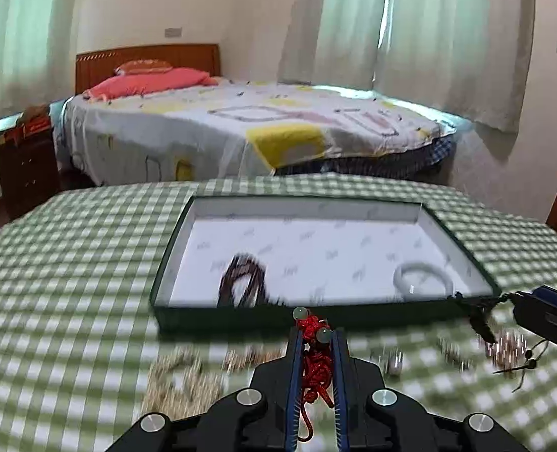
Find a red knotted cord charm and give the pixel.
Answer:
[316,365]

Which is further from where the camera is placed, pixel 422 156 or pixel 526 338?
pixel 422 156

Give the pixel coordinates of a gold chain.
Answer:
(250, 357)

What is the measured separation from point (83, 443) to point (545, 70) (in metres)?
2.03

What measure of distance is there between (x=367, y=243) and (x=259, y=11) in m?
2.64

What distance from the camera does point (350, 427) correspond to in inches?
2.54

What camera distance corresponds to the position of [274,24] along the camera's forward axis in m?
2.17

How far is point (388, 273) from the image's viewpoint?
0.33 metres

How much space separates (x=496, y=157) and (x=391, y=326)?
1678mm

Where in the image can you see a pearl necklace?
(182, 380)

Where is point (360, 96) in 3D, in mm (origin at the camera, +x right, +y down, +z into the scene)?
(500, -842, 1821)

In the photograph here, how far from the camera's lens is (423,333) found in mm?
248

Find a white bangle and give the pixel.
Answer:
[422, 279]

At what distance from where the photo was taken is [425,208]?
1.369 feet

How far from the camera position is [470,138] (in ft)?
4.87

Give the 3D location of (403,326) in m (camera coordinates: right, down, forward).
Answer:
(0.113, 0.091, 0.257)

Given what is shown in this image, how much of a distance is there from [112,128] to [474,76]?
1748 mm

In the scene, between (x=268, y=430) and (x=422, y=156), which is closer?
(x=268, y=430)

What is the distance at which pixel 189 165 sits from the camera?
73.8cm

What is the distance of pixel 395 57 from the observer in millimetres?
1563

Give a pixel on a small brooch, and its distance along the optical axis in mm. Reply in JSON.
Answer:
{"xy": [391, 362], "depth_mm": 215}

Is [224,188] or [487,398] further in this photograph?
[224,188]

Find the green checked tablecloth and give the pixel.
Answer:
(41, 289)
